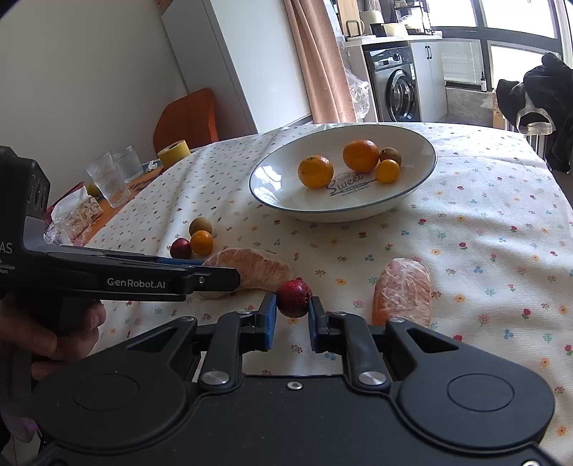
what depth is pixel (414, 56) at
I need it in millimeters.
I'd estimate 1577 millimeters.
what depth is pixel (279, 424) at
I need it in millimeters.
I'd estimate 43 millimeters.
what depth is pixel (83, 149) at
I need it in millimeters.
I'd estimate 989 millimeters.
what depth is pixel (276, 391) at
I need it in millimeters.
I'd estimate 53 millimeters.
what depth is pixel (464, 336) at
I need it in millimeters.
I'd estimate 132 millimeters.
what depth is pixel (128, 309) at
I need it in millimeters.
I'd estimate 239 millimeters.
